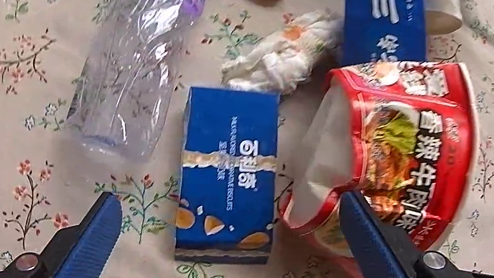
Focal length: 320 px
To drag the plastic bottle at (128, 76) toward the middle of the image, which side of it do you hold, left or right?
Right
Suppose a camera move to centre the plastic bottle at (128, 76) is too small. Which side of centre will the plastic bottle at (128, 76) still be on, right or left?
Left
